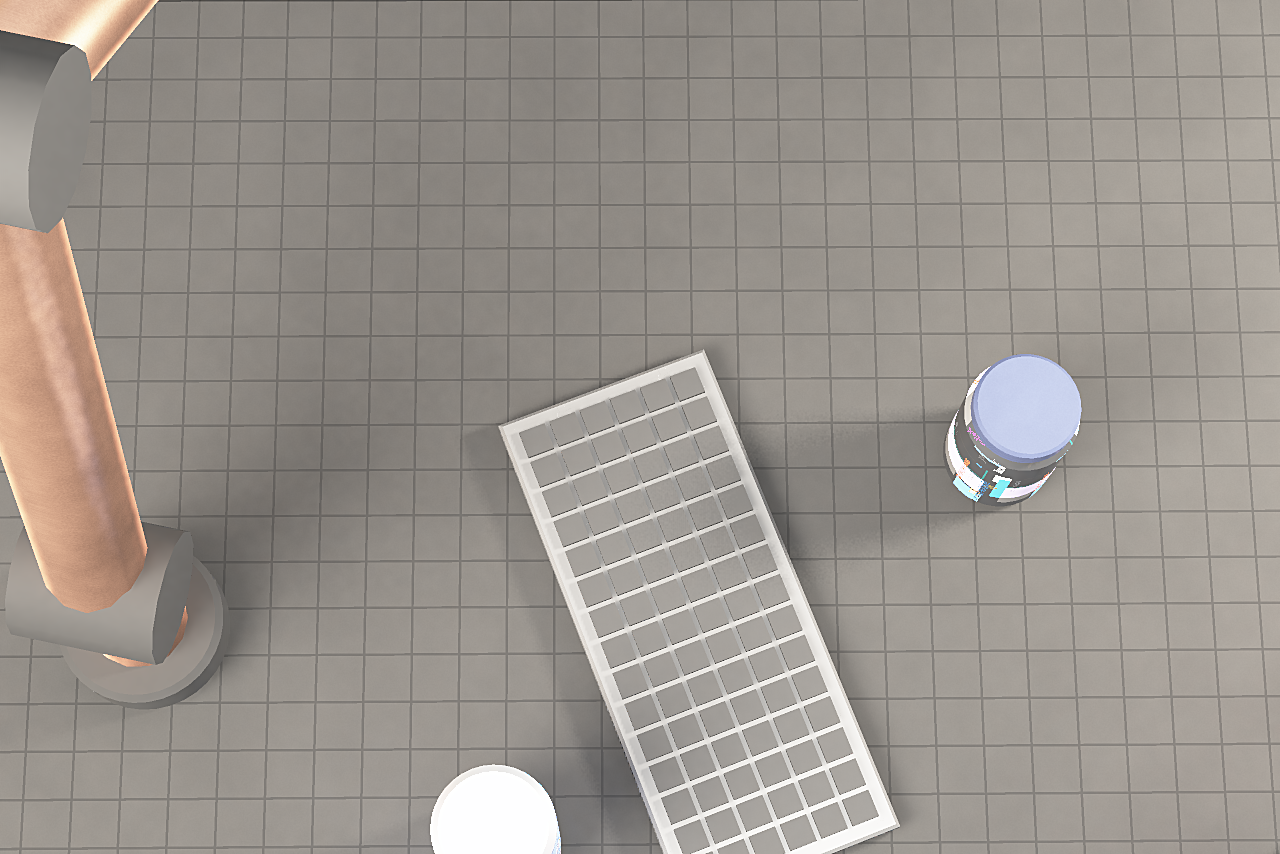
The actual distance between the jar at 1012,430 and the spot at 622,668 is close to 0.3 m.
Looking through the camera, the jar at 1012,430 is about 1.4 m away.
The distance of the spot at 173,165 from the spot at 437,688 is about 0.4 m.
